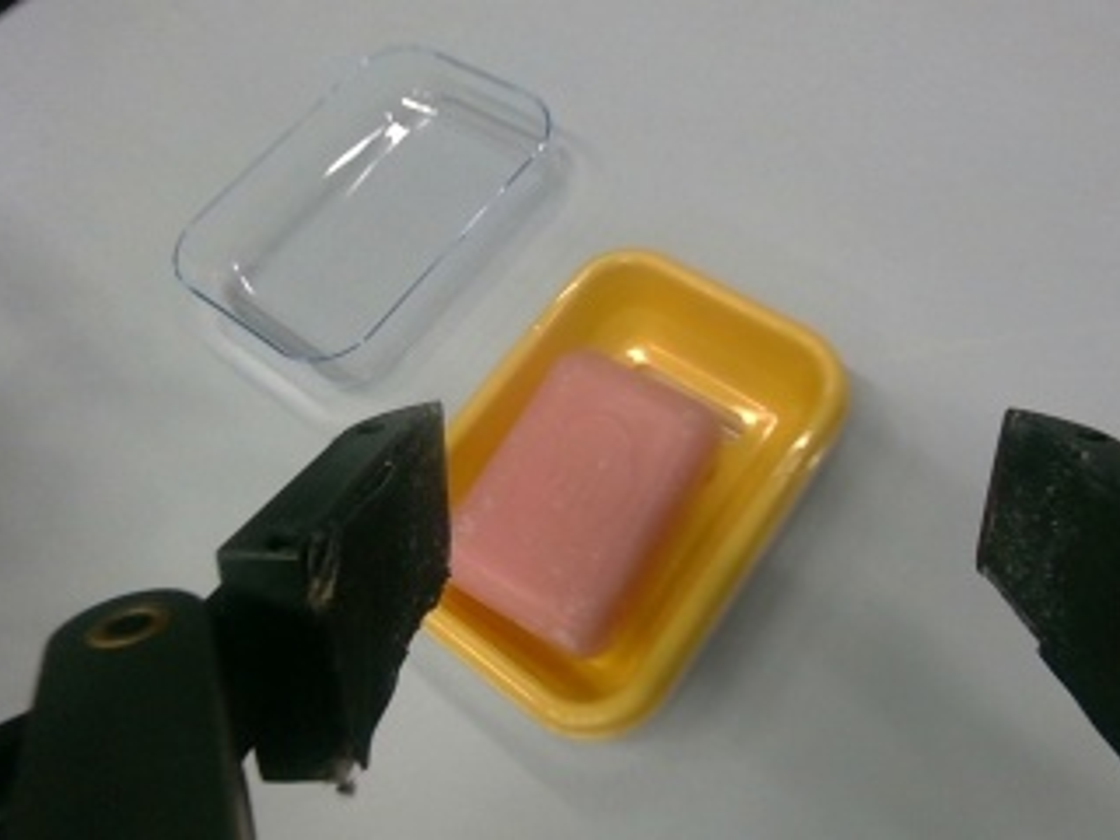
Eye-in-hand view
Q1. Planning a pinch grasp: is the pink soap bar narrower than the 2.5 centimetres finger gap? (yes/no)
A1. no

Q2. The pink soap bar: how long? A rough figure will do. Reply in plain English.
A2. Roughly 7 centimetres.

Q3. Depth to the pink soap bar, please. A rough figure will do. Reply in plain English.
A3. Estimated at 21 centimetres.

